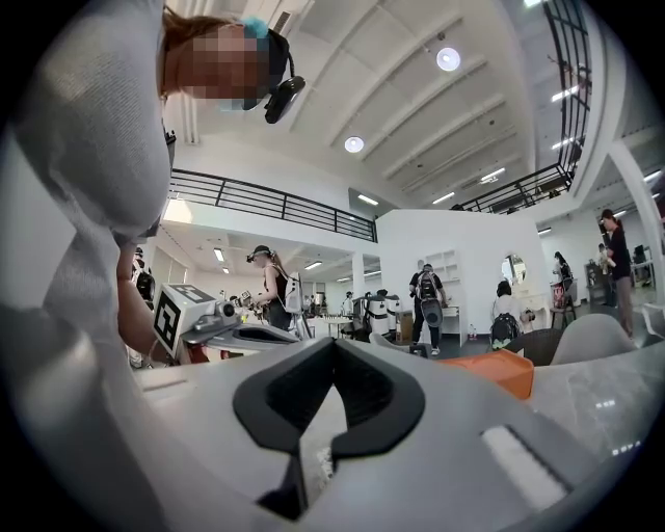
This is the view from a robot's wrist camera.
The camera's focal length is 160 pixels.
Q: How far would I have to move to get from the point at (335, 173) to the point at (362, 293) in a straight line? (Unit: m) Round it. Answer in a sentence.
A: It comes to 4.0 m.
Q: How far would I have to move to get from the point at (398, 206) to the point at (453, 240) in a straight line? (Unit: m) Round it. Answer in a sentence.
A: It comes to 4.1 m.
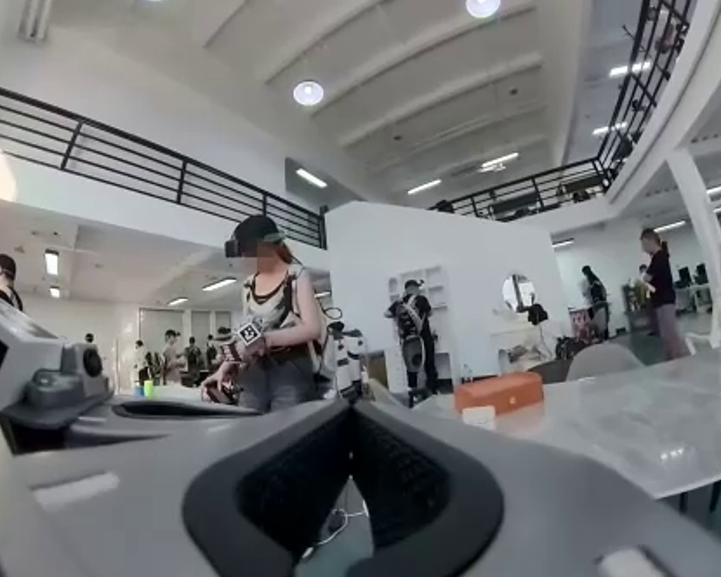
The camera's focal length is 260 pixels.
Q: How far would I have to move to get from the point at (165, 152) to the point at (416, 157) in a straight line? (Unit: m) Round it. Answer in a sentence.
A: It comes to 6.6 m.
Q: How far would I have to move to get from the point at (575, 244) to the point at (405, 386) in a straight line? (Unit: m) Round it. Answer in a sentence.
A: It comes to 4.8 m.
